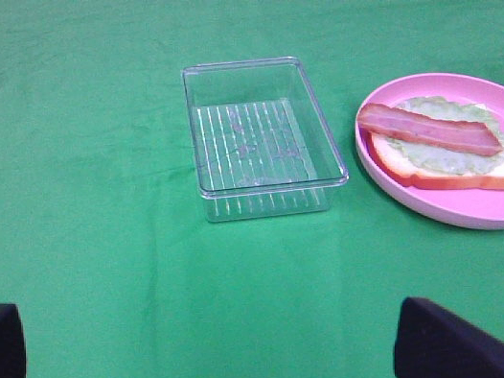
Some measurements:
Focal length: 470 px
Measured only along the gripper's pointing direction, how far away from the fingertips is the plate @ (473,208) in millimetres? 315 mm.
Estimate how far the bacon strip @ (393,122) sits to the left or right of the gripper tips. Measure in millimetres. Right 195 mm.
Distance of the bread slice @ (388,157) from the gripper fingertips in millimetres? 397 mm.
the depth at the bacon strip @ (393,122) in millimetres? 489 mm.
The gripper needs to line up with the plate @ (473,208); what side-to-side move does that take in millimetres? Right 254 mm.
